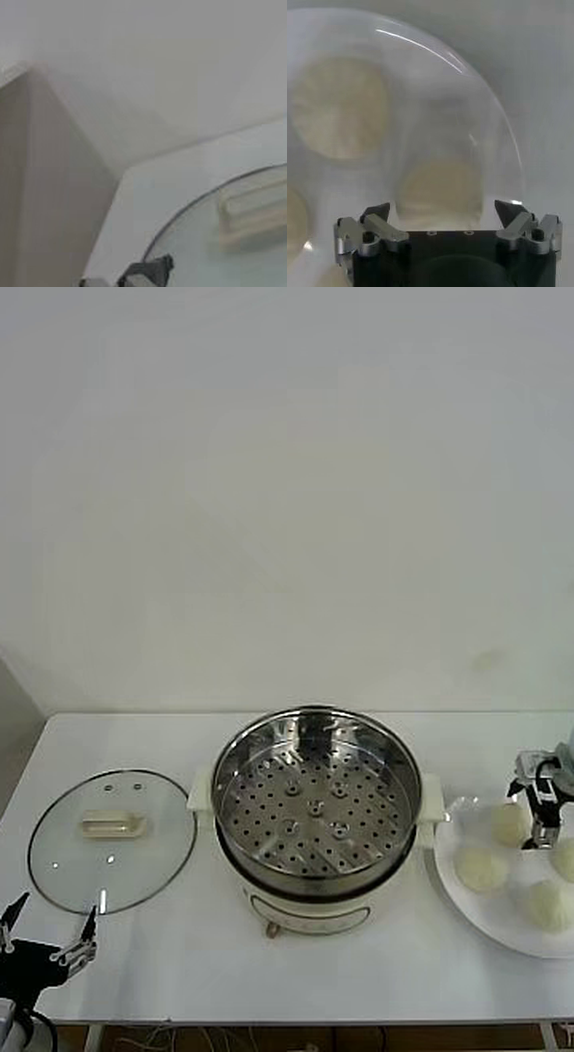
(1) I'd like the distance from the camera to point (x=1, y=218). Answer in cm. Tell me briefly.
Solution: That's 80.3 cm.
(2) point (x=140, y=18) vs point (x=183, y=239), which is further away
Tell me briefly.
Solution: That's point (x=140, y=18).
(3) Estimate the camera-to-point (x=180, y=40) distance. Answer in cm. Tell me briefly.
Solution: That's 62.9 cm.
